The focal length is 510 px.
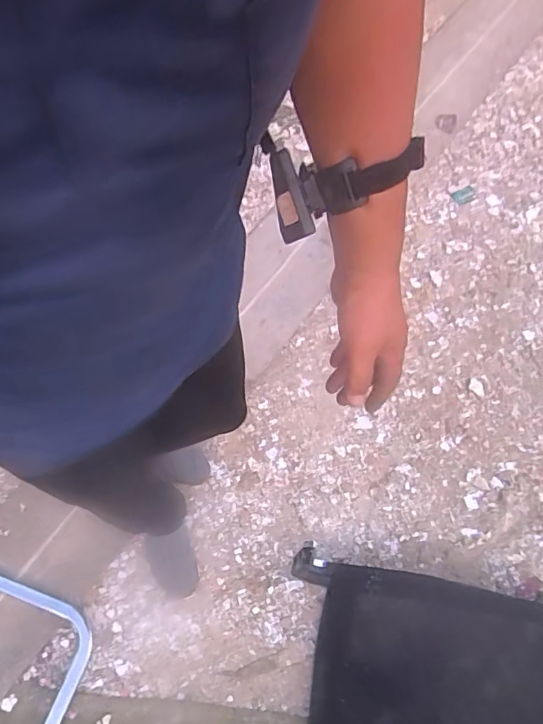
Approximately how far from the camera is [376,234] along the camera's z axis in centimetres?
44.9

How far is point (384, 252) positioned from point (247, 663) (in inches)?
35.52

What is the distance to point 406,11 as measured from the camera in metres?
0.394

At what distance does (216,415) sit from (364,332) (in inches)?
14.85

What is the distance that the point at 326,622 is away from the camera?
3.372ft

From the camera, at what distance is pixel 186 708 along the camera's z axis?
91.5 cm

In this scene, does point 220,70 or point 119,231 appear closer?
point 220,70

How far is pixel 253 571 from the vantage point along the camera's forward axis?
3.530 ft

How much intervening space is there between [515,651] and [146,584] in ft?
2.635

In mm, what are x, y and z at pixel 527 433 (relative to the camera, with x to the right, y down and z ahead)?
(641, 197, 1317)

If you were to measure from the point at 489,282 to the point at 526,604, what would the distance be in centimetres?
88.9

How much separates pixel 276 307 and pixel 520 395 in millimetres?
679

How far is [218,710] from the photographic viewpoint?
91.7 cm

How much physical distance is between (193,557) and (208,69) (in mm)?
1026

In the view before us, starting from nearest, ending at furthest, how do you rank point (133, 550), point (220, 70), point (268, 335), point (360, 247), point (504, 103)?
point (220, 70) < point (360, 247) < point (133, 550) < point (268, 335) < point (504, 103)

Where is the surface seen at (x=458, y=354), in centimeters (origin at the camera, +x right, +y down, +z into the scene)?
(49.4, 0.0, 142.4)

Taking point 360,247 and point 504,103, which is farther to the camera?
point 504,103

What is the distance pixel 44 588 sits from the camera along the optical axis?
1006mm

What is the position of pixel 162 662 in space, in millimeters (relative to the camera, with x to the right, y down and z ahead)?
(-230, 637, 958)

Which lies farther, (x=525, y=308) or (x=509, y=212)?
(x=509, y=212)

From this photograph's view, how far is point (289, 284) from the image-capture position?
4.787 ft

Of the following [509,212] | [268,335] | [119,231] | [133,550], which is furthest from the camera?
[509,212]

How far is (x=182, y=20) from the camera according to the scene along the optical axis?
20.5 cm
